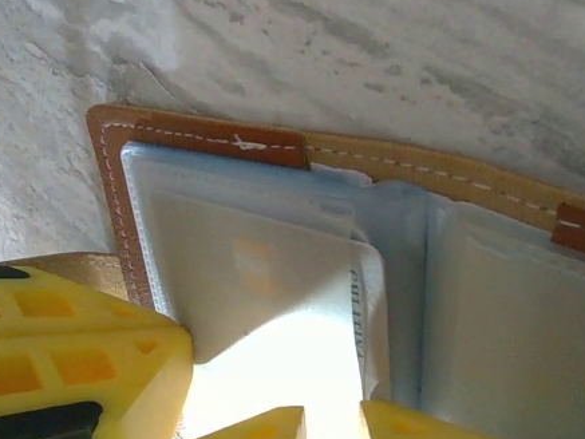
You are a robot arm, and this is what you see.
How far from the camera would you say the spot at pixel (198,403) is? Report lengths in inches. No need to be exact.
It's about 5 inches away.
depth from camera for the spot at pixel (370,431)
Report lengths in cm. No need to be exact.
The camera is 8 centimetres from the spot at pixel (370,431).
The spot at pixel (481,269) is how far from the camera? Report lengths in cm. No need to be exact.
About 7 centimetres from the camera.
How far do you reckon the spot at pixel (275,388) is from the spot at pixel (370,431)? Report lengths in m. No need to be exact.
Straight line: 0.03 metres.
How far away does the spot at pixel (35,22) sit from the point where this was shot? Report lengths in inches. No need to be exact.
It's roughly 5 inches from the lens.
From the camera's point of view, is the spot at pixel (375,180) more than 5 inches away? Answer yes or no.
No.
